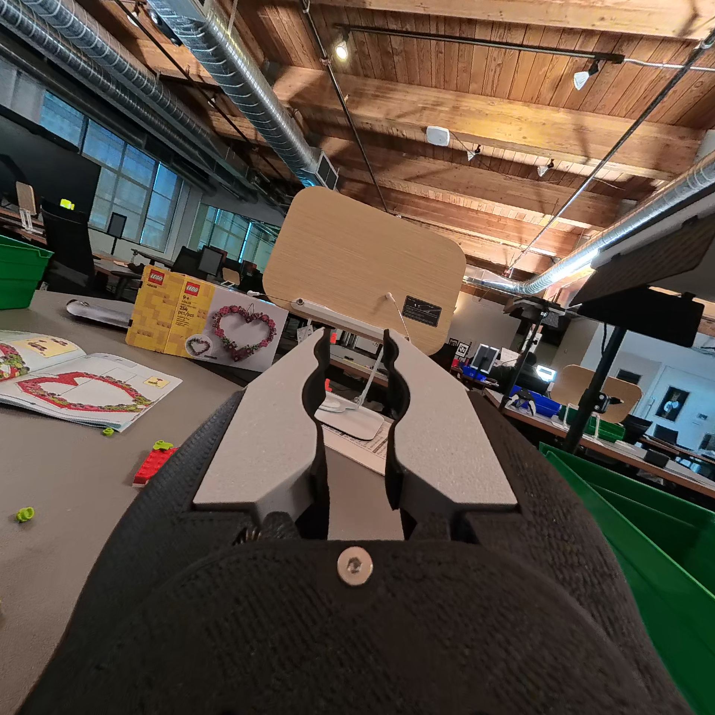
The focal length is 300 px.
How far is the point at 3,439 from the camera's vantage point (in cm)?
22.8

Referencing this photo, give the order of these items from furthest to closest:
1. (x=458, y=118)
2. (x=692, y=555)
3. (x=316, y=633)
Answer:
(x=458, y=118)
(x=692, y=555)
(x=316, y=633)

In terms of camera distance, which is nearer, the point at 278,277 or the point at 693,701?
the point at 693,701

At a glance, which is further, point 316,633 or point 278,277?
point 278,277

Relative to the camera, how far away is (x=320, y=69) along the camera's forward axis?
345.5cm

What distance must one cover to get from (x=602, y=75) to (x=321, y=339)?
149.33 inches

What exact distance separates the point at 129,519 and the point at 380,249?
54.7 cm

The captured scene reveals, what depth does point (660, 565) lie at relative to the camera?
196mm

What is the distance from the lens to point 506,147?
10.017 feet

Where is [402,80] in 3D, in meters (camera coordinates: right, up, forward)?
(0.475, 2.935, 3.196)

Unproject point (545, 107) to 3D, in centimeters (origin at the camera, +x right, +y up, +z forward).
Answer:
(178.3, 236.6, 285.6)

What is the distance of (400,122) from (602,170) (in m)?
2.325

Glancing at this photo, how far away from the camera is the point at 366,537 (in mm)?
264

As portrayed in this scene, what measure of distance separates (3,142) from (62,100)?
167.5 centimetres

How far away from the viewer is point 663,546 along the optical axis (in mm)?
377

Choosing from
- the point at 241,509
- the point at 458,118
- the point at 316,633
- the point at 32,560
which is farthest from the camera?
the point at 458,118

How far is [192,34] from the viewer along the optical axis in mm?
2391

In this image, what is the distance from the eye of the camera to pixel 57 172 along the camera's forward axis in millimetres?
4562

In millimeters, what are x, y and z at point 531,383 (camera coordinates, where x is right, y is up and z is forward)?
(1570, -243, 2702)

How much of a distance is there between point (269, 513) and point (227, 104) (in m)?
6.388

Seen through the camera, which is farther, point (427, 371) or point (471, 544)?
point (427, 371)

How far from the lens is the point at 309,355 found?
0.368 feet

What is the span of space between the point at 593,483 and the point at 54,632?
1.682 ft
